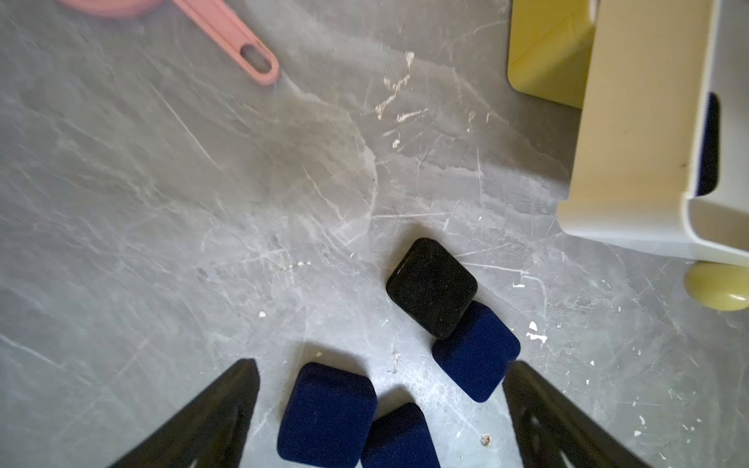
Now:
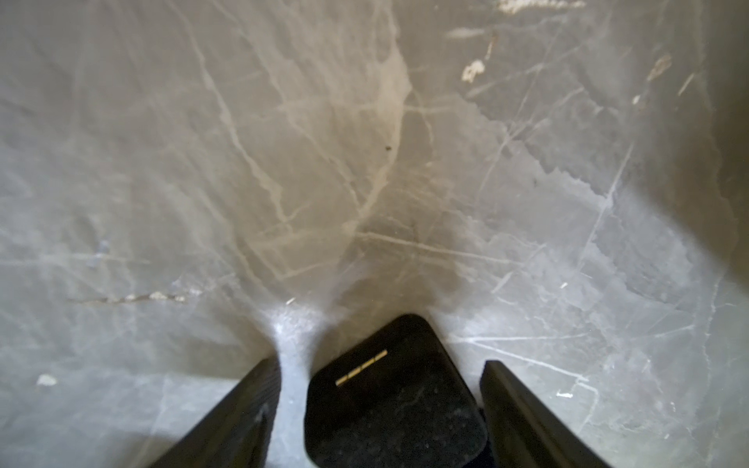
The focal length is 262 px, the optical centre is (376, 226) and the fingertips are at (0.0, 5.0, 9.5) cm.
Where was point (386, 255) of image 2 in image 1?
[386, 223]
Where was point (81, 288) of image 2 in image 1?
[273, 266]
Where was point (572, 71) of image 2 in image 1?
[435, 130]
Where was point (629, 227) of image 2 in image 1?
[498, 180]
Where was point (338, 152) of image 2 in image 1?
[356, 187]
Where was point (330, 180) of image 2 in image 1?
[355, 198]
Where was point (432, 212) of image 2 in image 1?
[399, 200]
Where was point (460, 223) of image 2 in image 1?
[414, 201]
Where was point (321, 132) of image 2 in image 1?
[347, 181]
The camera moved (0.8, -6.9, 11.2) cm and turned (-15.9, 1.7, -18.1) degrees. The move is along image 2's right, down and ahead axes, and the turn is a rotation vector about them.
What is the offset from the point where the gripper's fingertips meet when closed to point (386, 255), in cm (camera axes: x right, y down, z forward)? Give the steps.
Match in image 1: (386, 223)
Lens distortion: small
Corrected for the turn = (386, 223) rotated by (15.9, -1.7, 18.1) degrees = (391, 152)
Shift in y = 152 - 255 = -103 px
Pixels from centre = 152 - 226 = -74 px
Depth = (focal length × move down - pixels from centre × move ahead) / shift = (262 × (-6.9) - (-74) × 11.2) / (-103) = (-1807.8 - (-828.8)) / (-103) = -979 / (-103) = 9.5 cm
Right of the camera = (x - centre x) × depth / focal length = (386 - 376) × 9.5 / 262 = 0.4 cm
Down from the camera = (y - centre y) × depth / focal length = (255 - 226) × 9.5 / 262 = 1.1 cm
From the fingertips = (right, down, depth) - fingertips = (0.4, 1.1, 9.5) - (0.0, 5.0, 9.5) = (0.4, -3.9, 0.0) cm
Would closing now pinch that exact spot? no
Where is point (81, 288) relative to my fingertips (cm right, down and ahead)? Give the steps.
Match in image 1: (273, 266)
Lens distortion: small
Corrected for the turn = (273, 266) rotated by (15.9, -1.7, 18.1) degrees = (267, 158)
Shift in x = 267 - 81 = 186 px
Pixels from centre = 267 - 376 = -109 px
Depth = (focal length × move right - pixels from centre × move ahead) / shift = (262 × 0.8 - (-109) × 11.2) / 186 = (209.6 - (-1220.8)) / 186 = 1430.4 / 186 = 7.7 cm
Right of the camera = (x - centre x) × depth / focal length = (81 - 376) × 7.7 / 262 = -8.7 cm
Down from the camera = (y - centre y) × depth / focal length = (288 - 226) × 7.7 / 262 = 1.8 cm
From the fingertips = (right, down, depth) - fingertips = (-8.7, 1.8, 7.7) - (0.0, 5.0, 9.5) = (-8.7, -3.2, -1.8) cm
Would closing now pinch that exact spot? no
